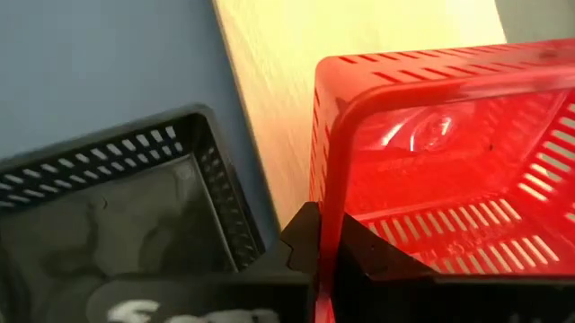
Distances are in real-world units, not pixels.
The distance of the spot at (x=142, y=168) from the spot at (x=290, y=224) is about 126 millimeters.
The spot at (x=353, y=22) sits 175 millimeters from the camera.
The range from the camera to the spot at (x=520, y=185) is 166 millimeters.
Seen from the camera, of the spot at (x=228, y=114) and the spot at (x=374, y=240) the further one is the spot at (x=228, y=114).
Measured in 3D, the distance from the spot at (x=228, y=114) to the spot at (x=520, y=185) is 180 millimeters.
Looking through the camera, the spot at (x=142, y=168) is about 173 millimeters away.
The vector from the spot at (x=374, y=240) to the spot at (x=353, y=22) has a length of 146 millimeters.
